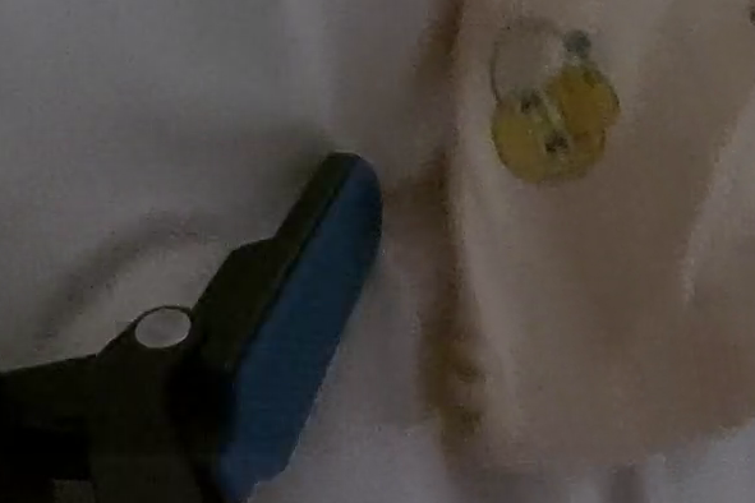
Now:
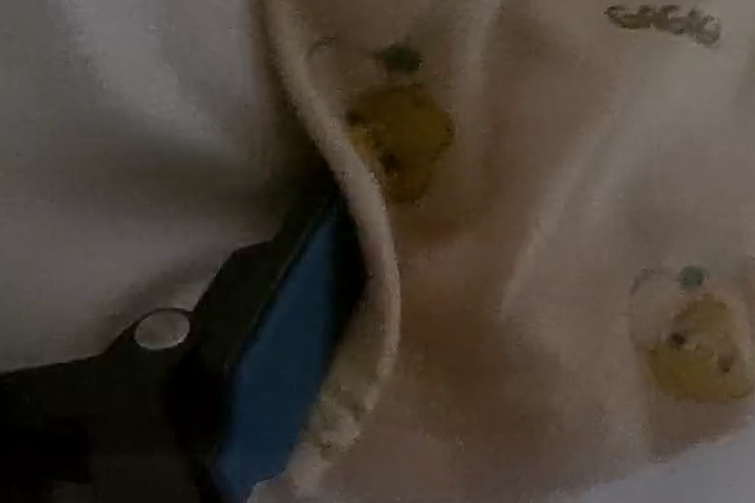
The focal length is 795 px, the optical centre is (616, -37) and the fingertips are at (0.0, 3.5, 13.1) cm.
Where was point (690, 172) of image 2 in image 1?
out of view
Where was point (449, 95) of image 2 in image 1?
[617, 82]
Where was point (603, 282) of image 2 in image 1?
out of view
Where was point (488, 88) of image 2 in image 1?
[650, 78]
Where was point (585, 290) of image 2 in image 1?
[749, 248]
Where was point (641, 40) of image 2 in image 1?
out of view
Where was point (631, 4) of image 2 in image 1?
out of view
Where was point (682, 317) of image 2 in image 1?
out of view
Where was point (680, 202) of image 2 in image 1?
out of view
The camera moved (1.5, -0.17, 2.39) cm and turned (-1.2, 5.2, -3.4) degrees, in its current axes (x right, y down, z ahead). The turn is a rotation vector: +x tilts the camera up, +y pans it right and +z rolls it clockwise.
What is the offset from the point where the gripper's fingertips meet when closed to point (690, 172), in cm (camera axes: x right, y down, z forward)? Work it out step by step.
Same point in image 1: out of view, so can't triangulate
Depth by eye: about 14.5 cm
Right of the camera = (x - centre x) * depth / focal length = (690 - 616) * 14.5 / 795 = 1.3 cm
Down from the camera = (y - centre y) * depth / focal length = (172 - (-37)) * 14.5 / 795 = 3.8 cm
Offset = (right, down, depth) - fingertips = (1.3, 3.8, 14.5) - (0.0, 3.5, 13.1) = (1.3, 0.3, 1.4) cm
If I closed now, would that point be between the fingertips? maybe
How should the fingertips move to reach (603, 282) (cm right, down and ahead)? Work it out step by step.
Same point in image 1: out of view, so can't triangulate
Depth by eye: about 12.0 cm
Right of the camera: about -0.2 cm
Down from the camera: about 5.1 cm
Offset = (right, down, depth) - fingertips = (-0.2, 5.1, 12.0) - (0.0, 3.5, 13.1) = (-0.2, 1.6, -1.1) cm
If I closed now, would that point be between the fingertips? maybe
